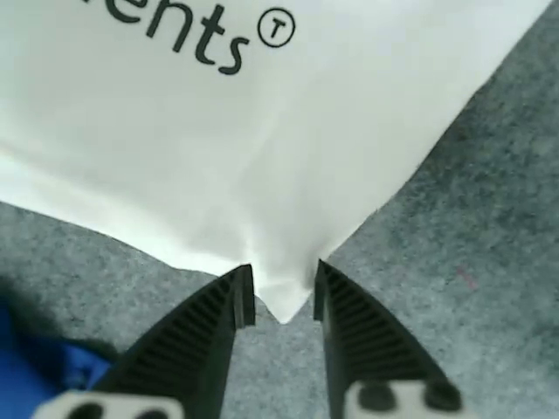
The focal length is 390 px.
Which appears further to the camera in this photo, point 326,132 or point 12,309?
point 12,309

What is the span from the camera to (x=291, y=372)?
194mm

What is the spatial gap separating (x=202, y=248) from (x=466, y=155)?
10.8 cm

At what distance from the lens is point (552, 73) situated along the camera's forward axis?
13.9cm

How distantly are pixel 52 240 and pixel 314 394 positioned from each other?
0.469 ft

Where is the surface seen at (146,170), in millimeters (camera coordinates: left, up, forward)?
(49, 15, 147)

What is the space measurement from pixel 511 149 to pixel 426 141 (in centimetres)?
3.3

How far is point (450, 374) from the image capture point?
7.83 inches

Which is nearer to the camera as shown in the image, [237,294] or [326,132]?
[237,294]

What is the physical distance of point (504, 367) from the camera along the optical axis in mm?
198

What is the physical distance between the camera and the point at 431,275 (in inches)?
6.85

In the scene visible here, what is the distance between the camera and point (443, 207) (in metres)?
0.160

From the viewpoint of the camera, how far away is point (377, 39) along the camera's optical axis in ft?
0.436

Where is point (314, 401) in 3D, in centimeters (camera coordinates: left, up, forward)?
(-1.9, -9.8, 20.3)

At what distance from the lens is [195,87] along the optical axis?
0.452ft

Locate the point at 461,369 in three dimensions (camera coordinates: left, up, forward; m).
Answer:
(-0.092, -0.079, 0.197)

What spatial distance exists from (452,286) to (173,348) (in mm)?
133

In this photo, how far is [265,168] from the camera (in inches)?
5.86

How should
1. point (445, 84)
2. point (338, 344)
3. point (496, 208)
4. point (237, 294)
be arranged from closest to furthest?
point (338, 344) < point (237, 294) < point (445, 84) < point (496, 208)

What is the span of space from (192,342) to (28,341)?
0.400ft

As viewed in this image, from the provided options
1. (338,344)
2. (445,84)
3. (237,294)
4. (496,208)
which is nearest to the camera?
(338,344)

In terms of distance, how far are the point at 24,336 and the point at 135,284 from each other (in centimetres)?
5.7

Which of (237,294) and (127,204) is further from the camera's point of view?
(127,204)
